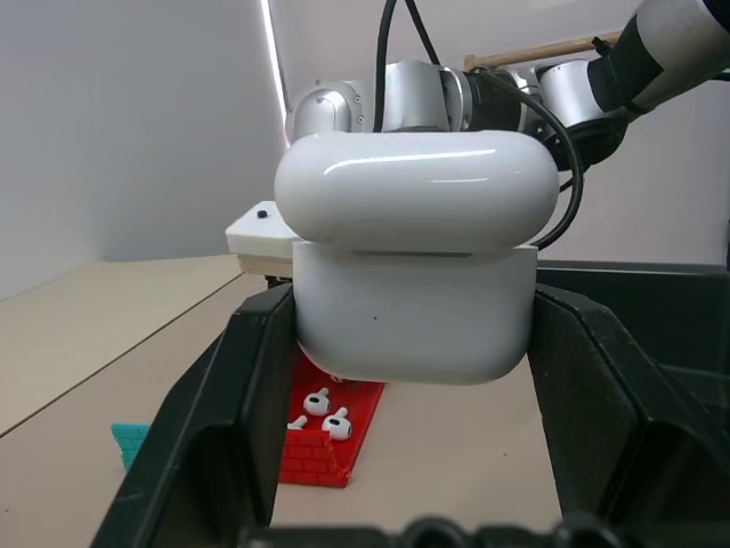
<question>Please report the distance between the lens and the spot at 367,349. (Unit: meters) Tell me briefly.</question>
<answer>It's 0.093 m away.</answer>
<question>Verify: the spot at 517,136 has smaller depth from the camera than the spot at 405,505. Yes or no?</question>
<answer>Yes</answer>
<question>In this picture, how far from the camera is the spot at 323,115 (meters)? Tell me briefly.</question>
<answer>0.277 m or so.</answer>
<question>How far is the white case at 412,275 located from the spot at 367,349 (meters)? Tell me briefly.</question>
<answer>Looks like 0.018 m.</answer>
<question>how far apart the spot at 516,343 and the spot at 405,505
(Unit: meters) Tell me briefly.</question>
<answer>I'd say 0.161 m.</answer>
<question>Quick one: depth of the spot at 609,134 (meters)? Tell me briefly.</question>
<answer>It's 0.320 m away.</answer>
